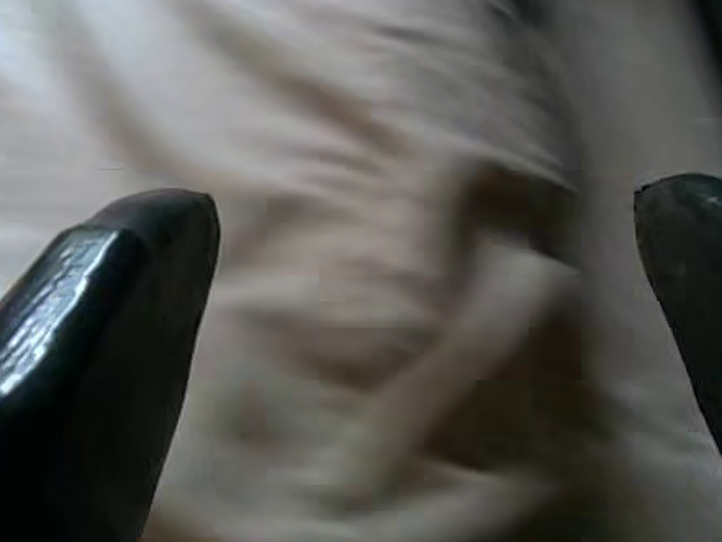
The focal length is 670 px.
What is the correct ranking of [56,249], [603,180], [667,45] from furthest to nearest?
[667,45] → [603,180] → [56,249]

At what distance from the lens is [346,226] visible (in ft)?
0.677

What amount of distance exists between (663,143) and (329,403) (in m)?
0.372

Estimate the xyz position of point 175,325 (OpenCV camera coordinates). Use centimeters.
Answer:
(-2.3, 0.7, 8.5)

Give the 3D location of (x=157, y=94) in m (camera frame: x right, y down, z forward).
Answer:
(-0.086, -0.076, 0.287)

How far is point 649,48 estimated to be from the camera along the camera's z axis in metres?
0.507

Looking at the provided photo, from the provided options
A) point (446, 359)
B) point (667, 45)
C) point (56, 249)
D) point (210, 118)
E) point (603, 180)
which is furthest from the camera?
point (667, 45)

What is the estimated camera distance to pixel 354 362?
0.174 meters

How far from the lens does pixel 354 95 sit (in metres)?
0.257

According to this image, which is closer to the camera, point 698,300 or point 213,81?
point 698,300

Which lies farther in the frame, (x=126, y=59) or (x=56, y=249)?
(x=126, y=59)

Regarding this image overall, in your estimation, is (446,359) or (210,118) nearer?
(446,359)

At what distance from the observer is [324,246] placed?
20.0cm

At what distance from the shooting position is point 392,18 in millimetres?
302

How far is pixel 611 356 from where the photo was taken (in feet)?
1.071

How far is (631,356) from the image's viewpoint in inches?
12.91

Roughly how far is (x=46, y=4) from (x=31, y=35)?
3.3 centimetres

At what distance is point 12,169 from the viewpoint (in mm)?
269

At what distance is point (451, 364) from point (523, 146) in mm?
121

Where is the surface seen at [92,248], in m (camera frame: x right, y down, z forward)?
(-0.029, -0.003, 0.074)

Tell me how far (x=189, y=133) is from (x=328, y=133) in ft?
0.187

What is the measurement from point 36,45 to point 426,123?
224mm

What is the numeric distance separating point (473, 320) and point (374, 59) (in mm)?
135
